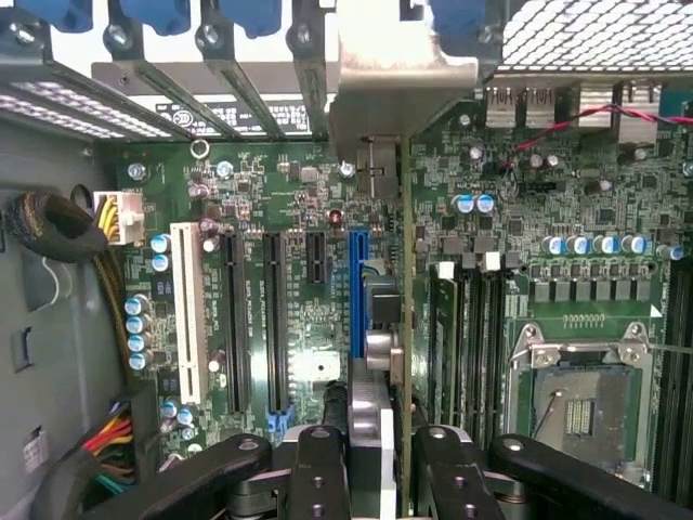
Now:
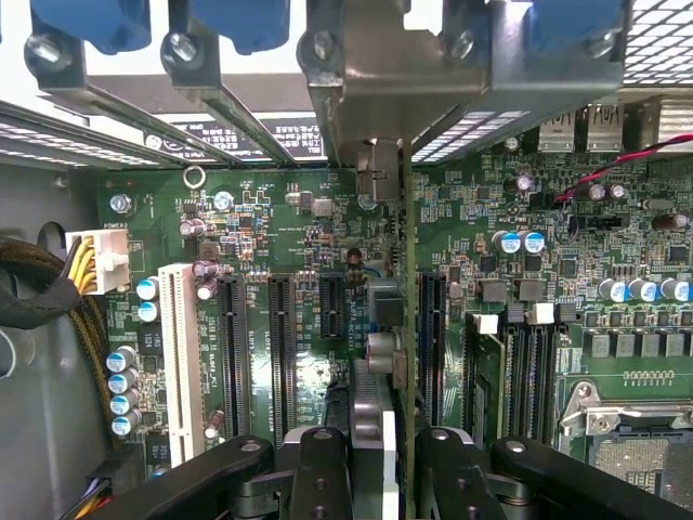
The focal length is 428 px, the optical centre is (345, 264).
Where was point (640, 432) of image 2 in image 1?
[576, 366]
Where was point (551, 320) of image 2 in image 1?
[498, 266]
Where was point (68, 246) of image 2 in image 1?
[96, 203]
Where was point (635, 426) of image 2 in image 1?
[572, 361]
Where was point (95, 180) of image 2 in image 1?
[115, 151]
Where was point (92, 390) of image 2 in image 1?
[111, 332]
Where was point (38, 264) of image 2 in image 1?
[72, 217]
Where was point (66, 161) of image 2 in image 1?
[96, 131]
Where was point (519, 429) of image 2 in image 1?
[475, 364]
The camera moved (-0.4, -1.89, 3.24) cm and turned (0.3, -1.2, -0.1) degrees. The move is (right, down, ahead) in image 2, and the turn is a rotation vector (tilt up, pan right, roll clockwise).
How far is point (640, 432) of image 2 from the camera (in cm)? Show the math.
In image 1: (576, 366)
Lens distortion: small
Corrected for the turn = (576, 366) rotated by (-0.3, 1.2, 0.1) degrees = (588, 370)
Disparity in y = 370 - 432 = -62 px
Pixels from centre = 370 - 264 = 106 px
Depth = (focal length · move down - pixels from centre · move ahead) / disparity = (428 · (-1.89) - 106 · 3.24) / (-62) = (-808.92 - 343.44) / (-62) = -1152.36 / (-62) = 18.6 cm
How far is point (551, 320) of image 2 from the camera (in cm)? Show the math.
In image 1: (498, 266)
Lens distortion: small
Corrected for the turn = (498, 266) rotated by (-0.3, 1.2, 0.1) degrees = (508, 269)
Disparity in y = 269 - 320 = -51 px
Pixels from centre = 269 - 264 = 5 px
Depth = (focal length · move down - pixels from centre · move ahead) / disparity = (428 · (-1.89) - 5 · 3.24) / (-51) = (-808.92 - 16.2) / (-51) = -825.12 / (-51) = 16.2 cm
